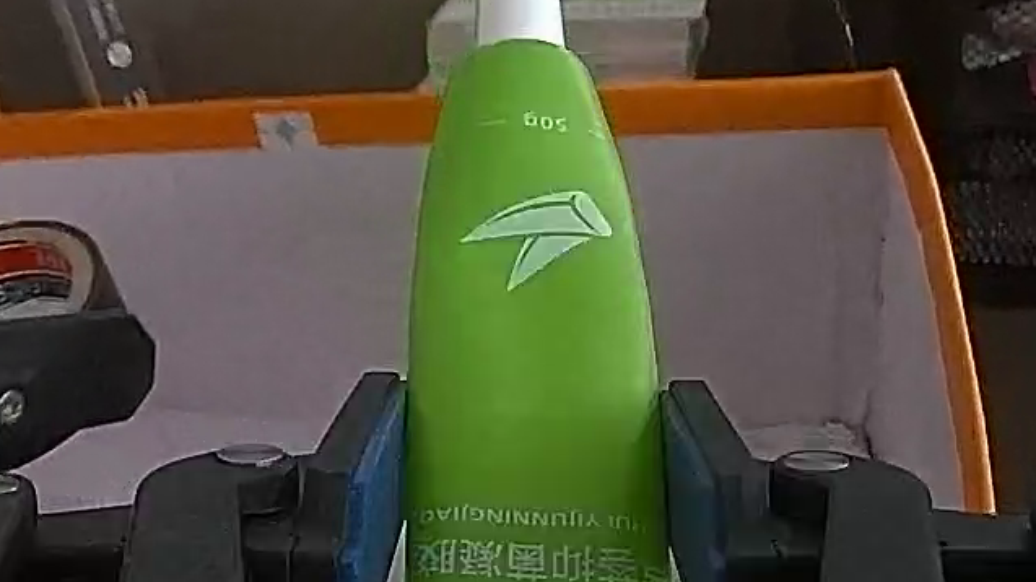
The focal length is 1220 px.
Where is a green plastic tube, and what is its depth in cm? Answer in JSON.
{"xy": [534, 335], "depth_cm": 13.8}
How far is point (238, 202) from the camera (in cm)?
29.8
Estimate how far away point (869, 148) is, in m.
0.260
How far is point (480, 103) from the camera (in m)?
0.174
